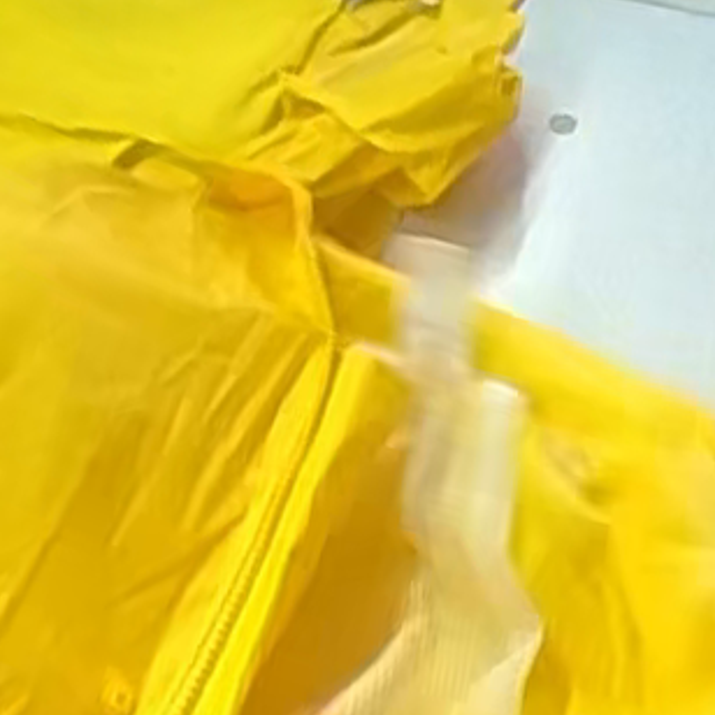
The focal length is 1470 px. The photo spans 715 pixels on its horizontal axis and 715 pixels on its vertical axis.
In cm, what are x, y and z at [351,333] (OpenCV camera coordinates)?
(-0.2, -1.1, 64.0)

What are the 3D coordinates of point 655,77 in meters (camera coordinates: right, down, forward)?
(0.164, -0.154, 0.791)

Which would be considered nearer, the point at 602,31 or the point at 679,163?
the point at 679,163

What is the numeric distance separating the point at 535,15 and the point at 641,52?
6.5 centimetres

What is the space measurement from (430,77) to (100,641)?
0.317 m

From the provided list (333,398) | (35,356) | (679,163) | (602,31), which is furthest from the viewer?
(602,31)

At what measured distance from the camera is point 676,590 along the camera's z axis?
1.528 ft

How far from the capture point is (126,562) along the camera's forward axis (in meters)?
0.511

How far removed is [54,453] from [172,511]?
1.95 inches

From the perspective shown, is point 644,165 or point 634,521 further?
point 644,165

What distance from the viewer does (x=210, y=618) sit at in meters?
0.529

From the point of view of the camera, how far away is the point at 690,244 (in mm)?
698

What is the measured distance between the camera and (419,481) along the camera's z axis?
0.576 meters

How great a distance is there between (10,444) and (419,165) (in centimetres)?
26.6

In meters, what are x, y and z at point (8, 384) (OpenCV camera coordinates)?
(-0.112, 0.008, 0.493)

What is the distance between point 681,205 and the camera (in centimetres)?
71.3

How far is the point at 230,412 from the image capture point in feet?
1.792

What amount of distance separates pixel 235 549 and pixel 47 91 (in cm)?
34.7

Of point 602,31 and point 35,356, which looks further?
point 602,31

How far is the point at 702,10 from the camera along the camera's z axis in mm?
819

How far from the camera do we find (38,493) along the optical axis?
0.492m

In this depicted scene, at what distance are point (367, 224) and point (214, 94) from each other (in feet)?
0.456

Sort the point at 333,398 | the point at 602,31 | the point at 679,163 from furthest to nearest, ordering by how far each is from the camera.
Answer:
the point at 602,31, the point at 679,163, the point at 333,398
